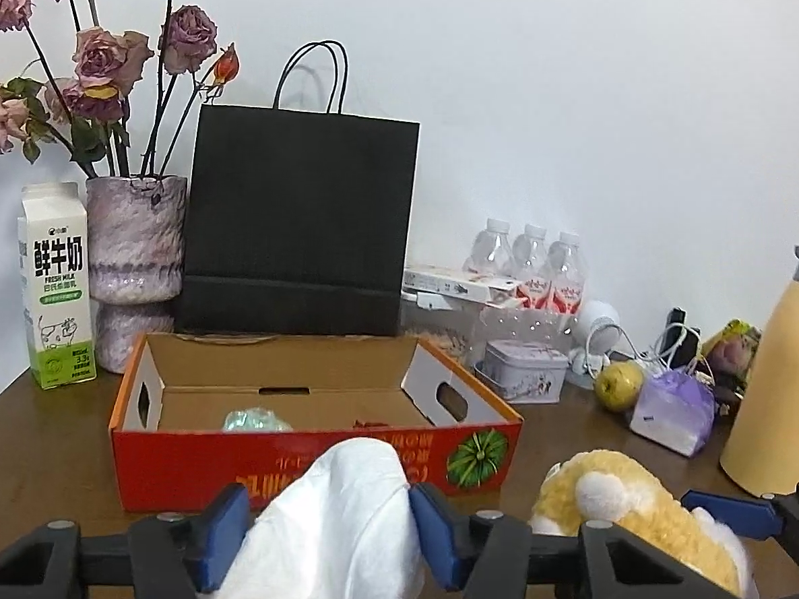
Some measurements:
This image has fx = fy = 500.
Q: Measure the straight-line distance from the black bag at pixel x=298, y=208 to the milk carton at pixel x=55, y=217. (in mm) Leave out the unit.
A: 274
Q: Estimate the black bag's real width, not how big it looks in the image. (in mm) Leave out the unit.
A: 248
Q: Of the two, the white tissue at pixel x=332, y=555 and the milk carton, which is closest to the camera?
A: white tissue
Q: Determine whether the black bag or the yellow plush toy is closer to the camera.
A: yellow plush toy
